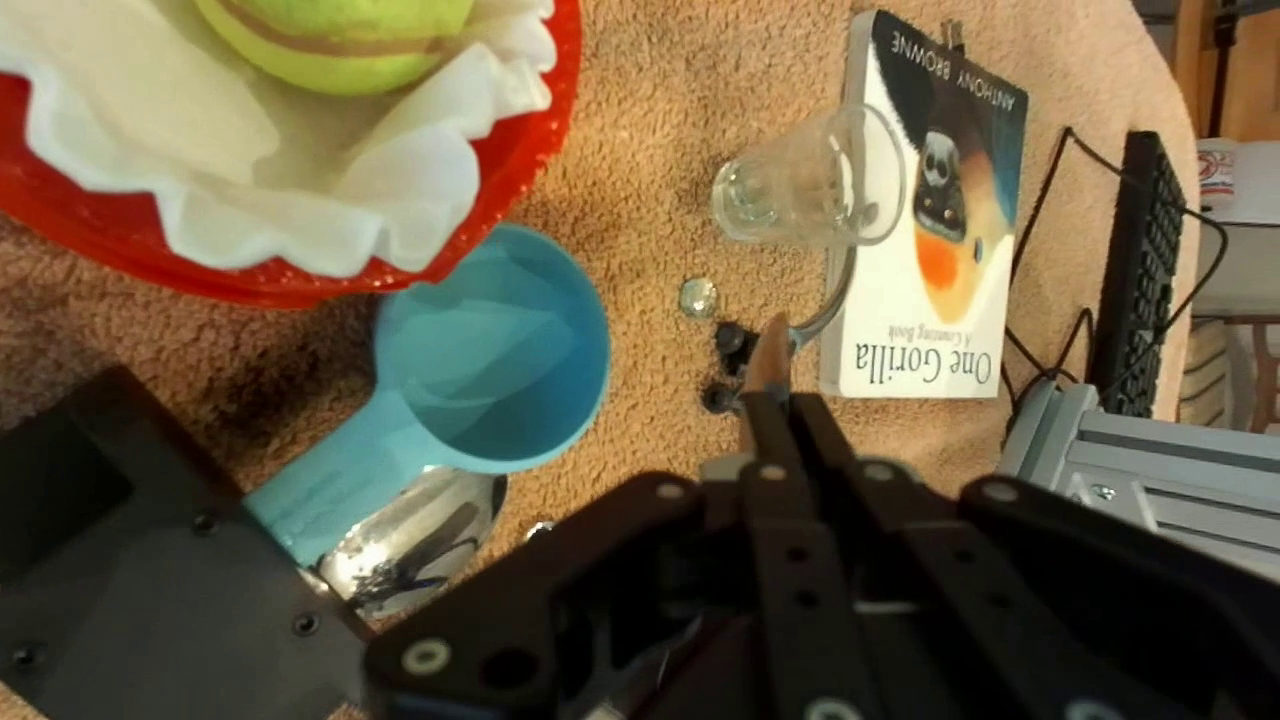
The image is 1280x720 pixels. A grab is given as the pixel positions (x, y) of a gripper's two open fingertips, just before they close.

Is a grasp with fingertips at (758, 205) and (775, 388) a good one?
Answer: No

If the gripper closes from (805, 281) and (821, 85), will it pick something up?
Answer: Yes

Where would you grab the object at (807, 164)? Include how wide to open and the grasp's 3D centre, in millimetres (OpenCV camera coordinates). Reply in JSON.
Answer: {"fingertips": [[805, 89], [818, 272]], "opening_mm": 74, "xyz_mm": [69, -74, 302]}

